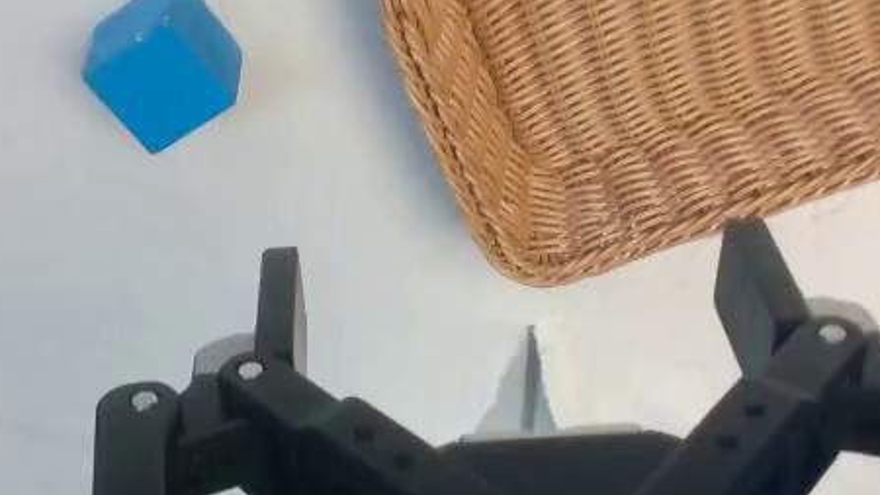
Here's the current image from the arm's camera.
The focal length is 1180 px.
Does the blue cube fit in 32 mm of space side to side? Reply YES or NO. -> NO
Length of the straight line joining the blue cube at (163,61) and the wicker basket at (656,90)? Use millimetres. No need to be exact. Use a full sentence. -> As the crow flies, the blue cube to the wicker basket is 235 mm.
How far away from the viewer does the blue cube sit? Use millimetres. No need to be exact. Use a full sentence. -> The camera sees the blue cube at a depth of 522 mm.
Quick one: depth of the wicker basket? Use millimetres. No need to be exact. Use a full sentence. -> The distance between the camera and the wicker basket comes out to 576 mm.
